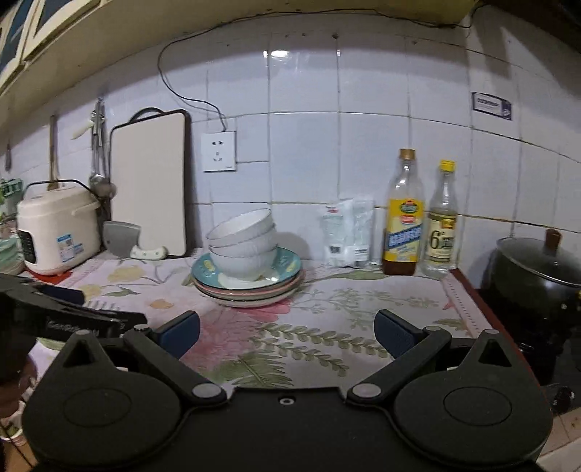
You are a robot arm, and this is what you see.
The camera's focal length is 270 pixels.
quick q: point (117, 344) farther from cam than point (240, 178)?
No.
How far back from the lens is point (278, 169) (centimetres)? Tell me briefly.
57.9 cm from the camera.
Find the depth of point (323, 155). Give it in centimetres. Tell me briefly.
About 54.9 cm from the camera.
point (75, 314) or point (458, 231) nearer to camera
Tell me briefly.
Looks like point (75, 314).
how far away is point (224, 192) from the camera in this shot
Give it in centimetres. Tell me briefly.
62.4 cm or so.
